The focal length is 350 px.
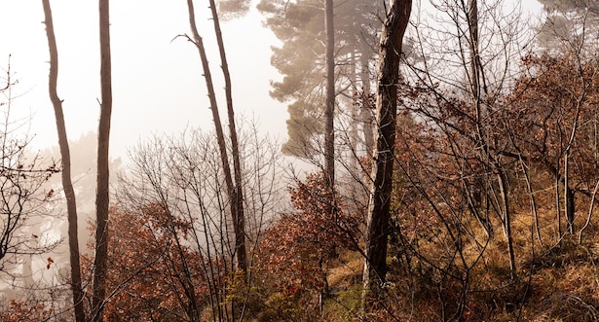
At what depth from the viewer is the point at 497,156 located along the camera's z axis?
450 centimetres

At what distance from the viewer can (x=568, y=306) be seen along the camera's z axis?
3570mm

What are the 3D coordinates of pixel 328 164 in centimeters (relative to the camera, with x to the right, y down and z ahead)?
(81, 11, 974)

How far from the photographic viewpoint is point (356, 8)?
19411mm

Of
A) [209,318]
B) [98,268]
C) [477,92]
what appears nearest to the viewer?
[477,92]

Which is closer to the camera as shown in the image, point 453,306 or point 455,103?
point 453,306

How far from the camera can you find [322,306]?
235 inches

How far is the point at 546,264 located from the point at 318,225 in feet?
11.4

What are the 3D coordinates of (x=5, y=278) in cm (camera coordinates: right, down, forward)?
(-2491, 998, 2978)

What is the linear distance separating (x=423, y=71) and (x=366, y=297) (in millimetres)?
2770

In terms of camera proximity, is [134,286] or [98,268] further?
[134,286]

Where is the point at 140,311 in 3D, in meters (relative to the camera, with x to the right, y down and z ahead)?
(-3.77, 3.58, 8.35)

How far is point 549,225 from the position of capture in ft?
17.1

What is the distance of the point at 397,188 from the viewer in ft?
20.1

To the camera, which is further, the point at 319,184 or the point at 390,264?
the point at 319,184

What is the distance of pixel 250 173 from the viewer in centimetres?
564

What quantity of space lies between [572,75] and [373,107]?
359 centimetres

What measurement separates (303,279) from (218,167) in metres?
2.73

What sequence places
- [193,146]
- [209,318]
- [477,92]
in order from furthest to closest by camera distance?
[209,318], [193,146], [477,92]

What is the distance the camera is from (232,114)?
9.16 m

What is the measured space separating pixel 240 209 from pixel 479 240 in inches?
165

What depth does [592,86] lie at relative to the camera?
18.2 feet

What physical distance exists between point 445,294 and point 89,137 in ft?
155
